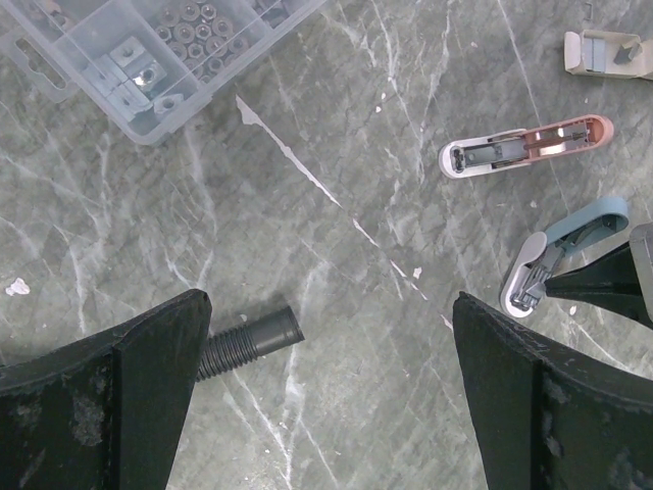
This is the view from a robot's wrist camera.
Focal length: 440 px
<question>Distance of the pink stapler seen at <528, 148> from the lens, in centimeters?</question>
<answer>31.5 cm.</answer>
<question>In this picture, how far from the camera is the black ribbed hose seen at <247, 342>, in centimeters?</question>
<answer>27.9 cm.</answer>
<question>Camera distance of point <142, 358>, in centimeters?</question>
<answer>10.3 cm.</answer>
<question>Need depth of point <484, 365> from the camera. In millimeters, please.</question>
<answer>114 mm.</answer>
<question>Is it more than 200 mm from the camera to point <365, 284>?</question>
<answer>Yes.</answer>
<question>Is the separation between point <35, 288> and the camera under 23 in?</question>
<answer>Yes.</answer>
